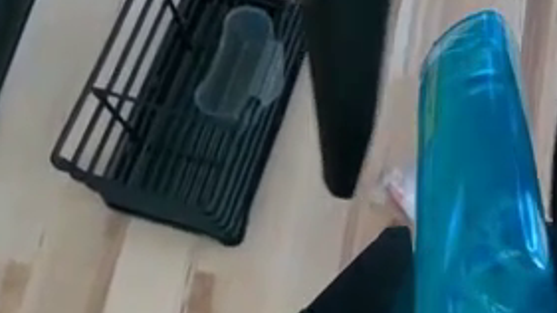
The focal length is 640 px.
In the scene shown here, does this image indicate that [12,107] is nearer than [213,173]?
No

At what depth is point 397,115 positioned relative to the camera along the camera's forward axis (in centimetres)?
41.4

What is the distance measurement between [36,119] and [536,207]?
1.249ft

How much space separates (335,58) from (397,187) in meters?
0.305

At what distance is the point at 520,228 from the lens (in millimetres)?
87

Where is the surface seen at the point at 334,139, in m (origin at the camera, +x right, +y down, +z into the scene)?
(0.010, -0.003, 0.111)

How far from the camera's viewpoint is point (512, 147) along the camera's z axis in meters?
0.100

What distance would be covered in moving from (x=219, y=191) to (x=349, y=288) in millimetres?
314

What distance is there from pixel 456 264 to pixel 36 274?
0.360 m

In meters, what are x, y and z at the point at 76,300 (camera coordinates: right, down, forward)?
(-0.111, 0.081, 0.399)

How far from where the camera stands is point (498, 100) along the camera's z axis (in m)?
0.108

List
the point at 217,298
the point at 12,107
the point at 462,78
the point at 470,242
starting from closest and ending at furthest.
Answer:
1. the point at 470,242
2. the point at 462,78
3. the point at 217,298
4. the point at 12,107

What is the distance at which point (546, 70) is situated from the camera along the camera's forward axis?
0.416 meters

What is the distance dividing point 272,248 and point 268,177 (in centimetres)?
4.4

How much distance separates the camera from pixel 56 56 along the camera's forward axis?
1.432ft

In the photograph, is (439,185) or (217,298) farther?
(217,298)

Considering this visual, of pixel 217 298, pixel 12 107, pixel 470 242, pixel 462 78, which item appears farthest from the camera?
pixel 12 107

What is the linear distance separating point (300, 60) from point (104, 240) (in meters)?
0.158

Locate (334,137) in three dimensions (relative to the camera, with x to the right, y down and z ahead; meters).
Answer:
(0.010, -0.003, 0.111)

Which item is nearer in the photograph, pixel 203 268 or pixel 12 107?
pixel 203 268

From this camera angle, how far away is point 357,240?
0.396m

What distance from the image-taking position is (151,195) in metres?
0.384

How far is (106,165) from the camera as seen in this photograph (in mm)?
414
